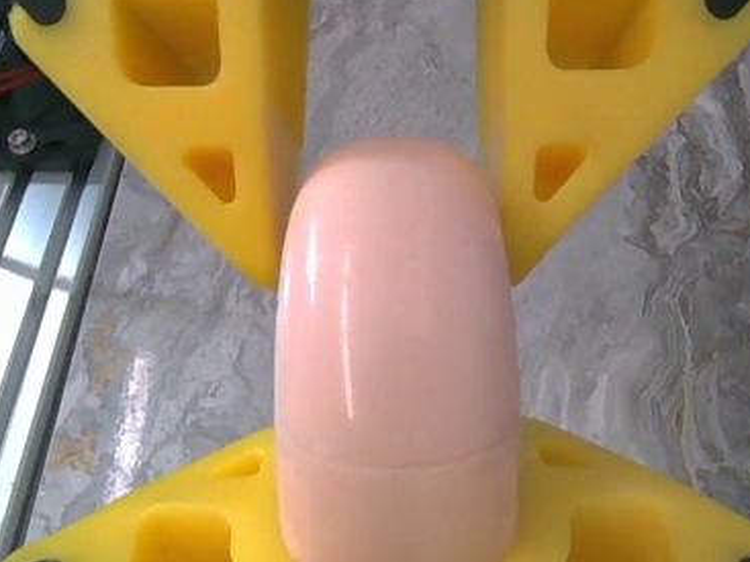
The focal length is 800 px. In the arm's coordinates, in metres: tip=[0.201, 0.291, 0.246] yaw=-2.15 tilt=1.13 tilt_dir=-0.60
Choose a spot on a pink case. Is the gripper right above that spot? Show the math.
Pink case: at (393, 385)
Spot straight below the gripper: (400, 472)
Error right in the image ≈ -0.001 m
Error up in the image ≈ -0.007 m (measured in the arm's xy plane; from this camera angle, the point appears above the landing spot)
Image right, in the arm's axes = (cos(yaw), sin(yaw)) = (cos(-2.15), sin(-2.15)) = (-0.547, -0.837)
Image up, in the arm's axes = (-sin(yaw), cos(yaw)) = (0.837, -0.547)
Move = error right × image right + error up × image up = -0.001 × (-0.547, -0.837) + (-0.007) × (0.837, -0.547) = (-0.005, 0.005) m
New position = tip + move = (0.201, 0.291) + (-0.005, 0.005) = (0.196, 0.296) m
Distance to move = √((-0.005)² + 0.005²) = 0.007 m
Lined up (within 0.02 m)? 0.007 < 0.02, so yes
